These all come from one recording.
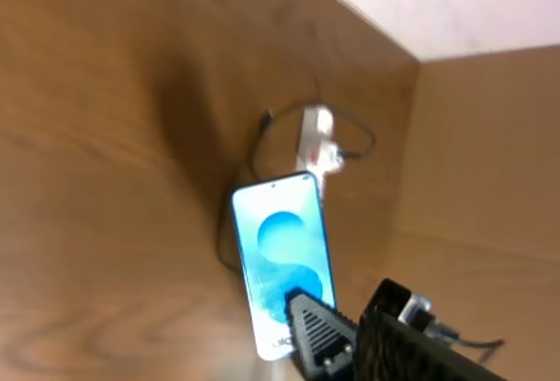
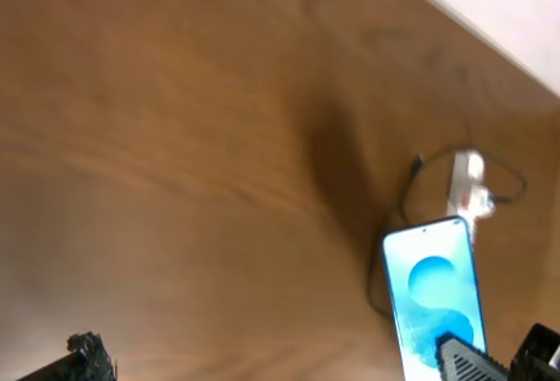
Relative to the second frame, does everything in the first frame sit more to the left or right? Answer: left
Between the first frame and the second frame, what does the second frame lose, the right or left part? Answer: right
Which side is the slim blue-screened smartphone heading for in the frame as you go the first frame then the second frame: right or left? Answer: right
